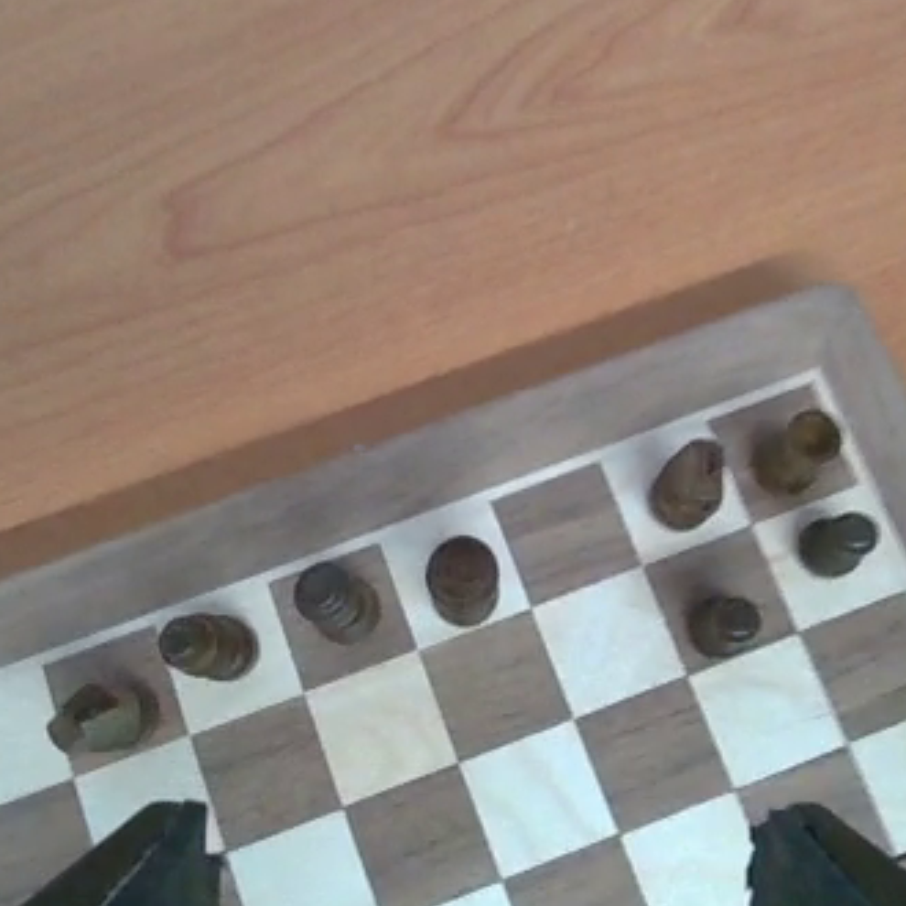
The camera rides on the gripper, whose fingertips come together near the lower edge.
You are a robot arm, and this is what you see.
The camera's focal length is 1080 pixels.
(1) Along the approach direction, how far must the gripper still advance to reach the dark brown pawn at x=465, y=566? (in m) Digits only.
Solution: 0.13
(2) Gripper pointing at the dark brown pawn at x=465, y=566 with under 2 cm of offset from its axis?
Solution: No.
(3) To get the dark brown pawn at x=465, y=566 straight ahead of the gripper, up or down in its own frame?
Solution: down
